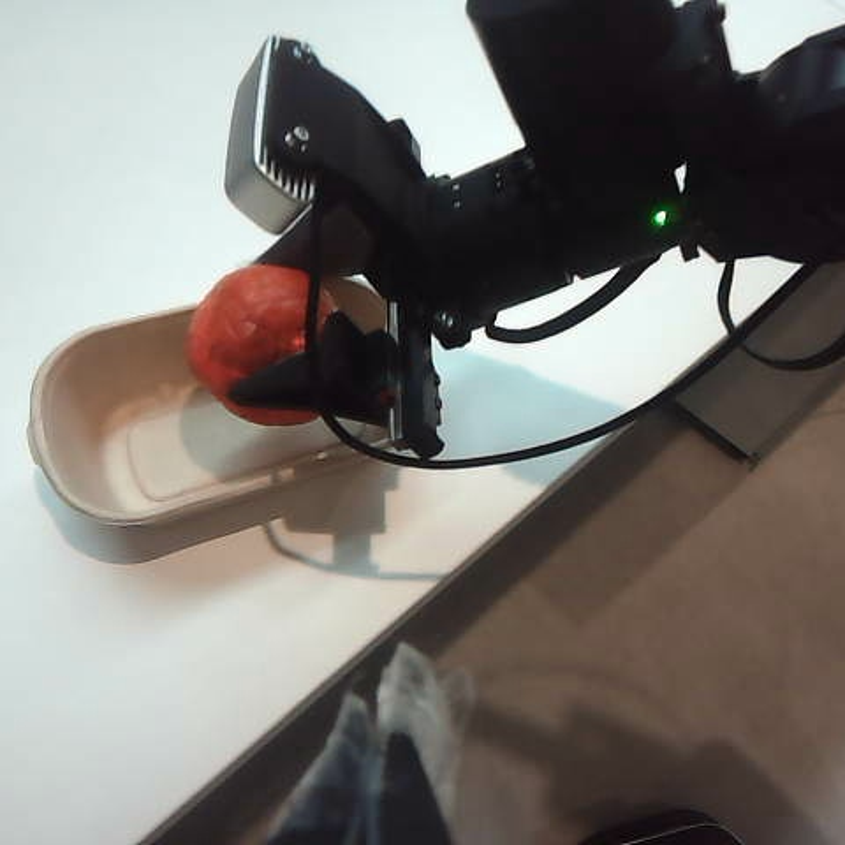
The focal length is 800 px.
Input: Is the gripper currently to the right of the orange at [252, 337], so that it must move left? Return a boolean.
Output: True
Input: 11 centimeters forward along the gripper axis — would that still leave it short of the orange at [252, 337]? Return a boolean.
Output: True
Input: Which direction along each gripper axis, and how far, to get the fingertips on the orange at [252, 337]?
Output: Left: 7.9 centimeters, down: 5.4 centimeters, forward: 25.3 centimeters.
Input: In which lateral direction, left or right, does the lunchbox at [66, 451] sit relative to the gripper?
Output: Left.
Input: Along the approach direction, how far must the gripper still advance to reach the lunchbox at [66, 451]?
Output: 26.9 centimeters.
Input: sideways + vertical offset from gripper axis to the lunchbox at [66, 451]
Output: Left: 18.1 centimeters, down: 12.1 centimeters.
